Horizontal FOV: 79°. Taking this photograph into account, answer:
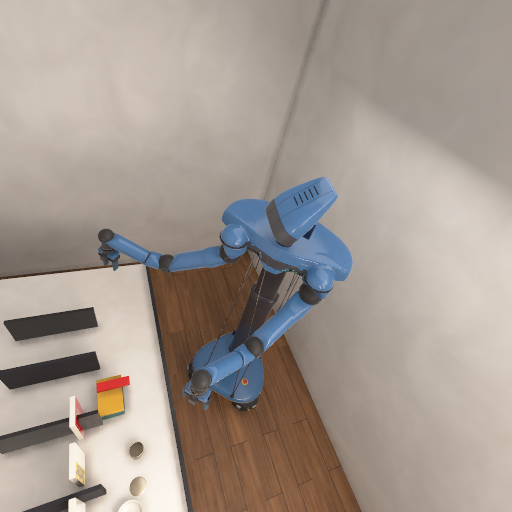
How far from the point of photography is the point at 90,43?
1732 mm

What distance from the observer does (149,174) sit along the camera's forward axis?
2465 millimetres

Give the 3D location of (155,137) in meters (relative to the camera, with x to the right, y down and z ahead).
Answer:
(-0.728, -0.859, 2.258)

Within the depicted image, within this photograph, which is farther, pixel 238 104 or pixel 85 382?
pixel 238 104

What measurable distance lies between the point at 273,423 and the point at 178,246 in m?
1.852

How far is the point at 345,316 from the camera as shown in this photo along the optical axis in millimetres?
2122

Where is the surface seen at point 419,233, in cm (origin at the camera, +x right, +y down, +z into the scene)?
(80.4, -11.1, 153.1)

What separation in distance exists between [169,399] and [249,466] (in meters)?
1.090

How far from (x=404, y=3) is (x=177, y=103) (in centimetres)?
141.2

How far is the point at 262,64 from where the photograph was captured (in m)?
2.129

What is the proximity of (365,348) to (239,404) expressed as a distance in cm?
102.5

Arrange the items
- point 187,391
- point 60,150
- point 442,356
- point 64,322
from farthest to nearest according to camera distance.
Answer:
point 60,150 → point 64,322 → point 442,356 → point 187,391

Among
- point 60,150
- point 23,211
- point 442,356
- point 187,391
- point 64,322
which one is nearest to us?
point 187,391

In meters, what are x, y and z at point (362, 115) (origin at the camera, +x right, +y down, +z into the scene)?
(0.611, -0.806, 1.787)

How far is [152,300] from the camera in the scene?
74.93 inches

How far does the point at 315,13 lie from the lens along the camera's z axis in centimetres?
200.4

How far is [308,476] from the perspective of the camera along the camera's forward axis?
2.257m

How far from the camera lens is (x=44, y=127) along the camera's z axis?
196.6cm

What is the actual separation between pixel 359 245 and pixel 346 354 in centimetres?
78.2

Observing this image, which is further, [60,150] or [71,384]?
[60,150]

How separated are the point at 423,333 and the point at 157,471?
141.4 cm

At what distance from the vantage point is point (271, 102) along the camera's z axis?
7.742 feet

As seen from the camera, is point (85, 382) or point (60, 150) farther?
point (60, 150)
